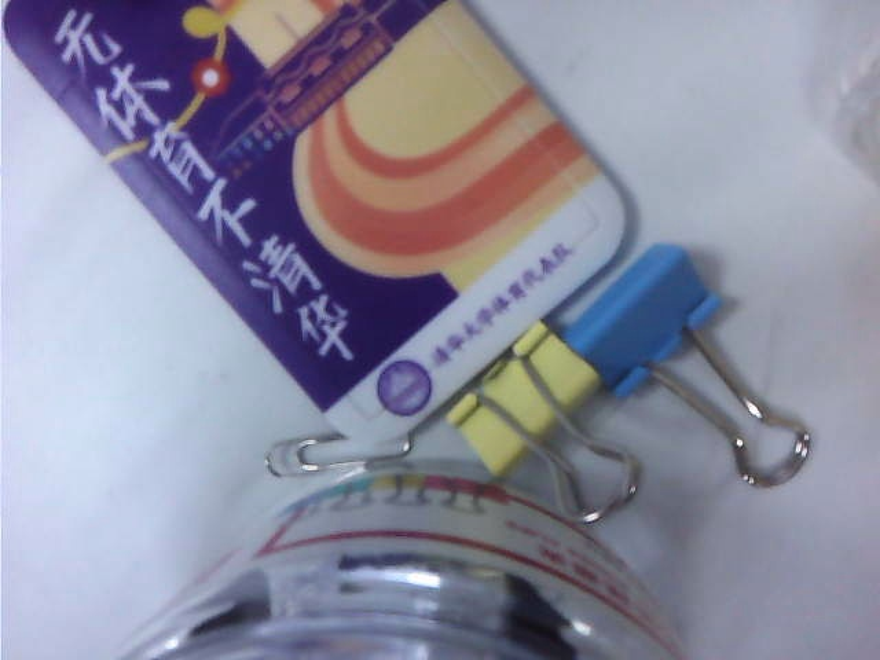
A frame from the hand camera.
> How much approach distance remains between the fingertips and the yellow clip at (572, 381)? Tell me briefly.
3.2 centimetres in the pointing direction.
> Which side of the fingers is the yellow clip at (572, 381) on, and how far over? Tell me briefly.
Probably 3.1 centimetres right.
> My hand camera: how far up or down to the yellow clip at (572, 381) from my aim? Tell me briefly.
Approximately 1.3 centimetres up.
